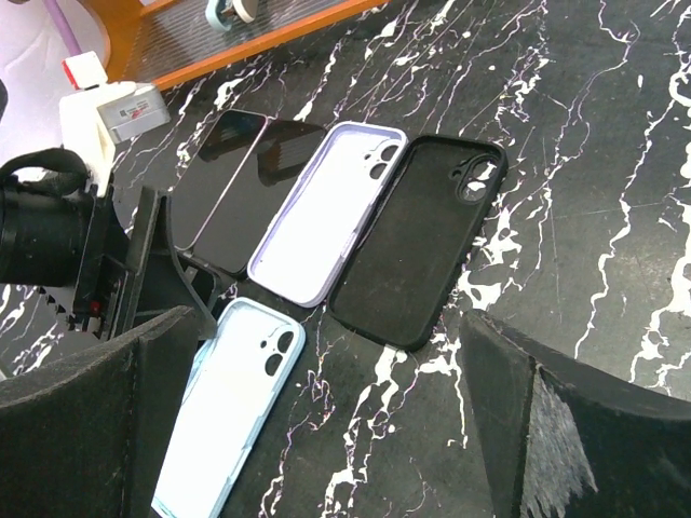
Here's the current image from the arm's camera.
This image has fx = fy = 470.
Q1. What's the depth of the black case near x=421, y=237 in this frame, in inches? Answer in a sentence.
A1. The distance from the camera to the black case near x=421, y=237 is 12.3 in.

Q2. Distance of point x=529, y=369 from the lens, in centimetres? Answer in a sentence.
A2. Measured from the camera, point x=529, y=369 is 9.3 cm away.

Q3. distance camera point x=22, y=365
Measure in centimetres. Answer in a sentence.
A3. The camera is separated from point x=22, y=365 by 45.4 cm.

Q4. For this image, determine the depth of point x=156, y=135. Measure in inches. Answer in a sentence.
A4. The estimated depth of point x=156, y=135 from the camera is 20.9 in.

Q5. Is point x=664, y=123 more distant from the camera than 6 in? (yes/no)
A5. yes

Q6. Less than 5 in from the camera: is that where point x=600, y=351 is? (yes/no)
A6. no

